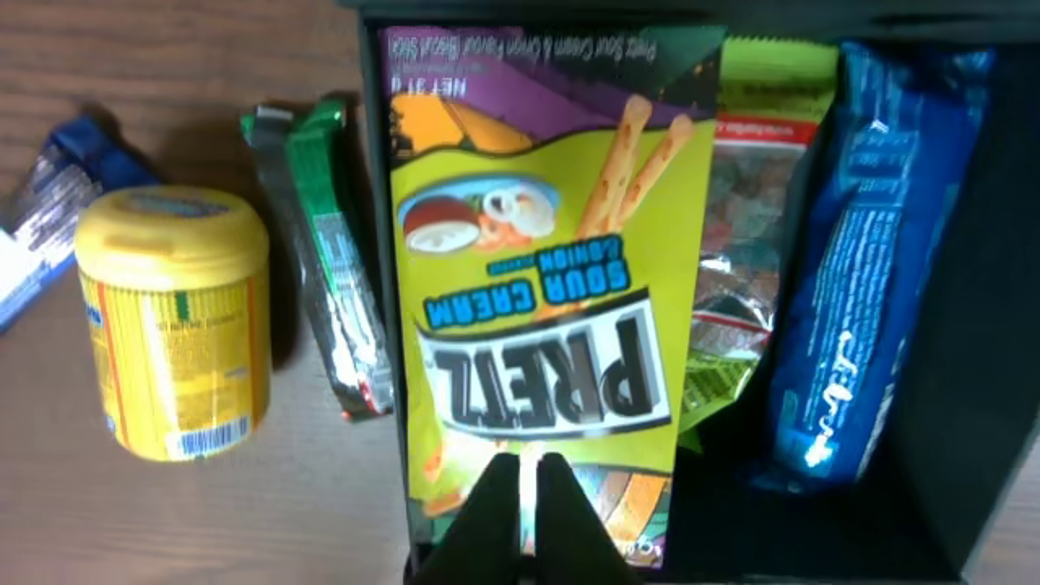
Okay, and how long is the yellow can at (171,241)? 9.8 cm
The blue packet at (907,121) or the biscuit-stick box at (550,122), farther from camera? the blue packet
